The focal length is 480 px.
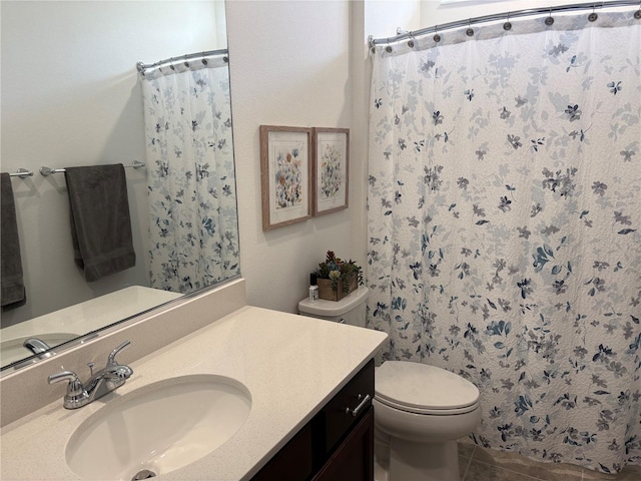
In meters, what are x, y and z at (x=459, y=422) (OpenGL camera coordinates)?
(0.53, -0.69, -1.81)

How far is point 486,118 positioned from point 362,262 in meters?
0.93

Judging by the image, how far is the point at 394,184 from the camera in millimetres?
2348

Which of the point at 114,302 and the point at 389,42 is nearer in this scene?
the point at 114,302

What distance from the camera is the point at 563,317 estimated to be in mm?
2066

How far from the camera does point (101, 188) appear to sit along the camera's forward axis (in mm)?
1212

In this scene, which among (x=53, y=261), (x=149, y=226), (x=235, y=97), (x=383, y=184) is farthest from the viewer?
(x=383, y=184)

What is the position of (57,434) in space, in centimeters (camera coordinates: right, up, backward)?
(-54, -40, -98)

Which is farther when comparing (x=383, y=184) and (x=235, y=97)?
(x=383, y=184)

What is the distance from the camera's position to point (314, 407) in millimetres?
1075

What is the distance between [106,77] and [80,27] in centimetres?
12

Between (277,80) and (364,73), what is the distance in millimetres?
650

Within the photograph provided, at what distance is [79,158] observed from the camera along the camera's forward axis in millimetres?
1146

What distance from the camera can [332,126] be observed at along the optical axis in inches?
87.1

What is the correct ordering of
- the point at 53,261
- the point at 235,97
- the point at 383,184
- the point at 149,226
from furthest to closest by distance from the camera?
1. the point at 383,184
2. the point at 235,97
3. the point at 149,226
4. the point at 53,261

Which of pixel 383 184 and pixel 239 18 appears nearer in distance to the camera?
pixel 239 18

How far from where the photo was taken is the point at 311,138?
6.71 ft

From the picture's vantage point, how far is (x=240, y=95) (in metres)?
1.63

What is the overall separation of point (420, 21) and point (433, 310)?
5.43 feet

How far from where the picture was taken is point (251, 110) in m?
1.69

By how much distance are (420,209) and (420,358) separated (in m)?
0.76

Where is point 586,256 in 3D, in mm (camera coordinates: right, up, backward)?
(1111, -65, -1985)

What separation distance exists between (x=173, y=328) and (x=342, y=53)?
1495mm
